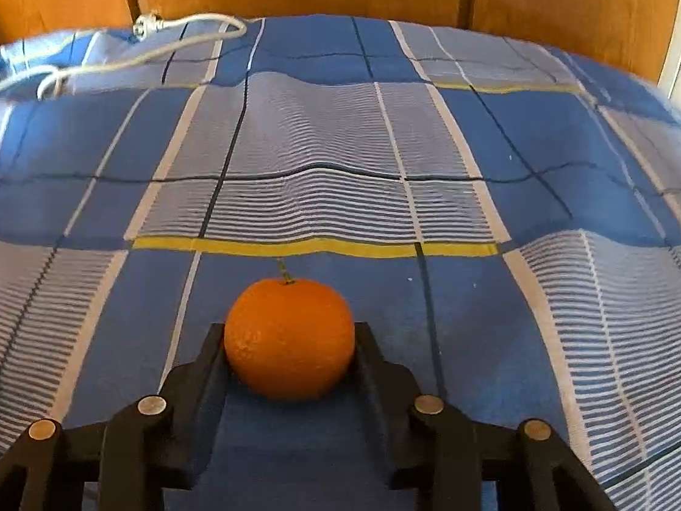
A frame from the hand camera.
Set the gripper width for the orange at 288,330: how wide is it?
0.037 m.

